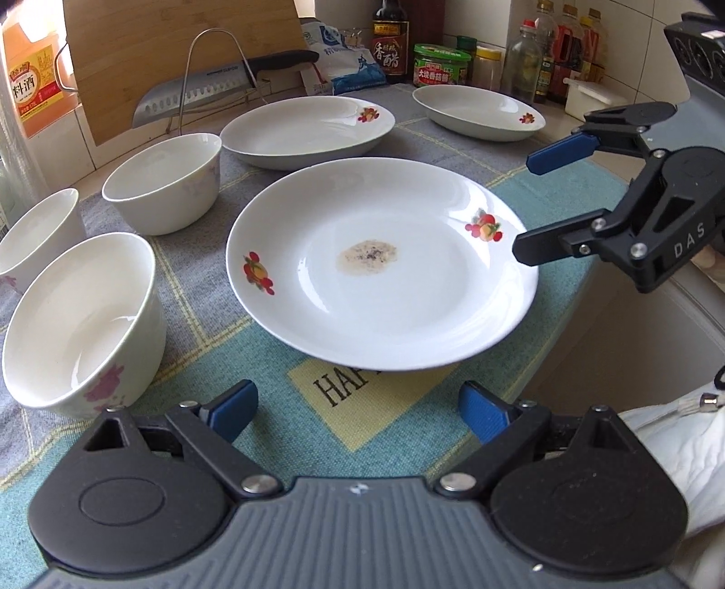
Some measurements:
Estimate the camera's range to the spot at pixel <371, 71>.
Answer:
47.2 centimetres.
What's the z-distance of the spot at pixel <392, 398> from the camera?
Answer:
15.9 centimetres.
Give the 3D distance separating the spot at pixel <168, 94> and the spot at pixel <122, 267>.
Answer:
31.3 centimetres.
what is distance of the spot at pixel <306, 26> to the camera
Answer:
41.8 centimetres.
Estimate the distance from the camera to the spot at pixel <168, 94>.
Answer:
32.3 centimetres.
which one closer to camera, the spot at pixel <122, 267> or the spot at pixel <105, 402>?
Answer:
The spot at pixel <105, 402>.
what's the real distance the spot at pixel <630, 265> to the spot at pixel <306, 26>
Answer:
58.5 centimetres.
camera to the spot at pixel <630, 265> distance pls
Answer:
9.2 centimetres.
